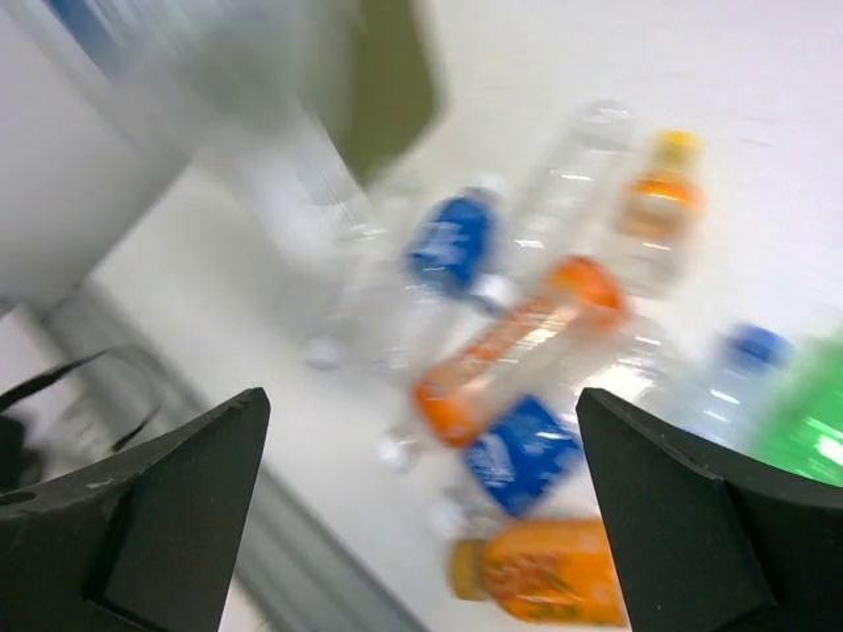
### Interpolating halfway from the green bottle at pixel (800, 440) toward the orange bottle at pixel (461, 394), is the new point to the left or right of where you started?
left

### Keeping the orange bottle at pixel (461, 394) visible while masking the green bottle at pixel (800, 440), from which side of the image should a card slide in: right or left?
right

